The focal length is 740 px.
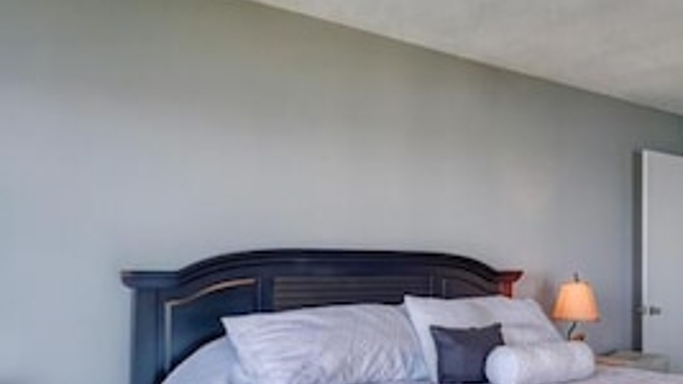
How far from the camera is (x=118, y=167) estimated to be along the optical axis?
3.16 meters

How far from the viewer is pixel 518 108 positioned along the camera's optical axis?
4.44m

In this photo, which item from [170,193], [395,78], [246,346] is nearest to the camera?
[246,346]

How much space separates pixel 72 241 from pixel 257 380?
0.92 meters

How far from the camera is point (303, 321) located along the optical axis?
9.53ft

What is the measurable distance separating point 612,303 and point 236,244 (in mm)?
2727

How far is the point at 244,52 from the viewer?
3485mm

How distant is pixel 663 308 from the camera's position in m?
4.82

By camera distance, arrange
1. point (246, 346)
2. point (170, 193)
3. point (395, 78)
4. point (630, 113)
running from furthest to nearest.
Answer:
point (630, 113), point (395, 78), point (170, 193), point (246, 346)

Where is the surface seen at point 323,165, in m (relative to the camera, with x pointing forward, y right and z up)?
(3.67, -0.06, 0.12)

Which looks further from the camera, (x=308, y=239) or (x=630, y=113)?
(x=630, y=113)

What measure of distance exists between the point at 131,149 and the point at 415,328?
135cm

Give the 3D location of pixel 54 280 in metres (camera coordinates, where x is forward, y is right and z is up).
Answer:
(3.00, -1.03, -0.34)

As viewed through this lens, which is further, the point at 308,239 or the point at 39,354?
the point at 308,239

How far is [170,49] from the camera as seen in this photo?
330cm

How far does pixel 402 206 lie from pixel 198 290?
122 cm

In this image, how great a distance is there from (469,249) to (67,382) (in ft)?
6.95

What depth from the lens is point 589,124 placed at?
481cm

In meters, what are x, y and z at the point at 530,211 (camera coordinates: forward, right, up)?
(4.45, 1.18, -0.12)

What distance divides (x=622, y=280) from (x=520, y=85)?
1572mm

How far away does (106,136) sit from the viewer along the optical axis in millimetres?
3141

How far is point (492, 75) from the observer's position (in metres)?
4.34
